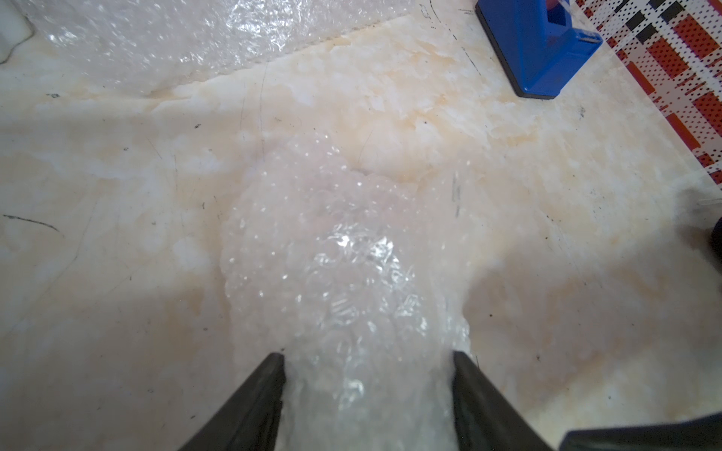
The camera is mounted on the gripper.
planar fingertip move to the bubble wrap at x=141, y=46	Left 11.5 cm / up 10.6 cm.
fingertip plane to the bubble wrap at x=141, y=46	9.3 cm.
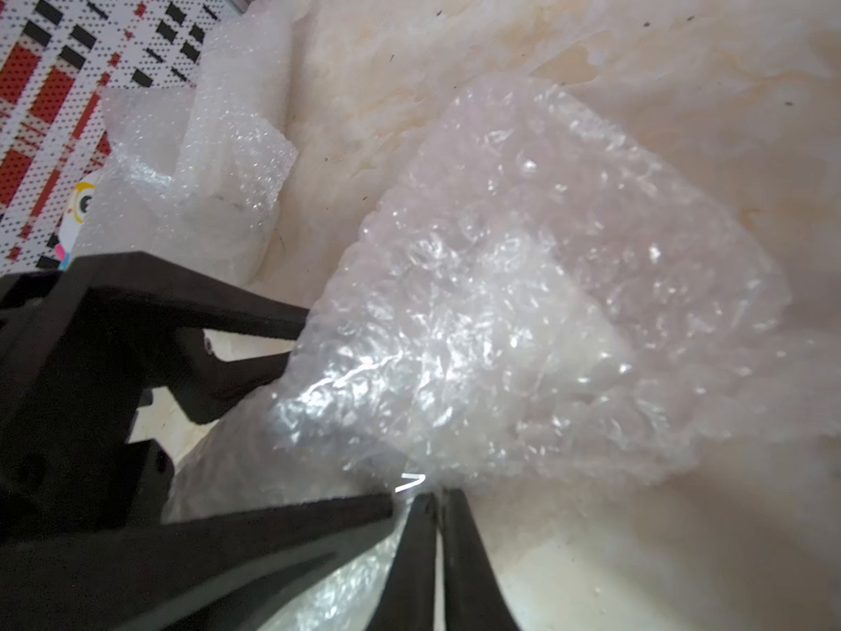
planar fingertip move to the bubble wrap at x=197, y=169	Left 19.8 cm / up 5.7 cm.
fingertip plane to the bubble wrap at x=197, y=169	25.1 cm.
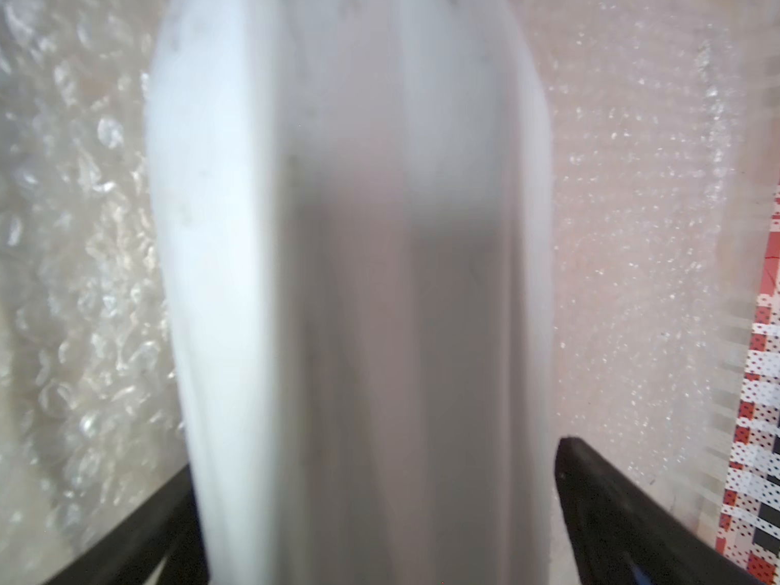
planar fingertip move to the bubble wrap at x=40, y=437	Left 9.2 cm / up 1.2 cm.
